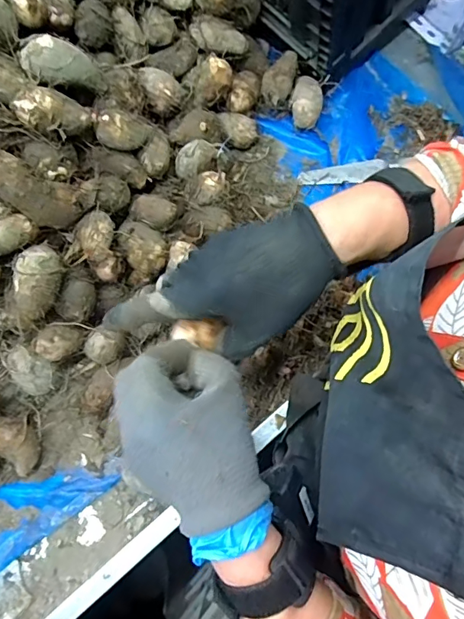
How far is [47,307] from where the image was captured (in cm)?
42.3

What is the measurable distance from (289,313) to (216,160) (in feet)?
0.932

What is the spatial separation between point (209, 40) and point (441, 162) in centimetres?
37.7

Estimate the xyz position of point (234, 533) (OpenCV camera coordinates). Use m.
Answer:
(0.001, 0.130, 0.259)

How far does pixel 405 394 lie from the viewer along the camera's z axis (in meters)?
0.242

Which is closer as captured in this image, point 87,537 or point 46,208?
point 46,208

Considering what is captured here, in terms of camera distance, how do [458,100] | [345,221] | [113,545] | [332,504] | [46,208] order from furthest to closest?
[458,100]
[113,545]
[46,208]
[345,221]
[332,504]

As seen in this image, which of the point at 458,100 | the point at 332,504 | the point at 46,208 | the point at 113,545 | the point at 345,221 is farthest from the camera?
the point at 458,100

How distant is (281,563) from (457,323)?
0.171m

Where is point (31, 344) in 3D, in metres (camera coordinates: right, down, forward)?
(-0.206, 0.036, 0.460)

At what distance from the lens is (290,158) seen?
1.877ft

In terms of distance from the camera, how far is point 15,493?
0.479 m

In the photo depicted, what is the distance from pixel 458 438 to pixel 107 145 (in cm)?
41.5

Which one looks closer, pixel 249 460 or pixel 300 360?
pixel 249 460

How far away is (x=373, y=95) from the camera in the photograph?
0.593m

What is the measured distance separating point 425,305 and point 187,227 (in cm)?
30.7

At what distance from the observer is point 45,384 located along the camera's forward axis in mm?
466

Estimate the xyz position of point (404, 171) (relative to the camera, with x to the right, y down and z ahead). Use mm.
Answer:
(118, -95, 307)

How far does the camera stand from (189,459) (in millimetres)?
258

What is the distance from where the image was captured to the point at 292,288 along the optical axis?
0.285m

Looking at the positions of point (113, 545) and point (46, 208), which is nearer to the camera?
point (46, 208)

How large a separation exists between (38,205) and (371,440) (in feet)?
1.110

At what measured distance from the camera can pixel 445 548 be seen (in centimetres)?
19.1
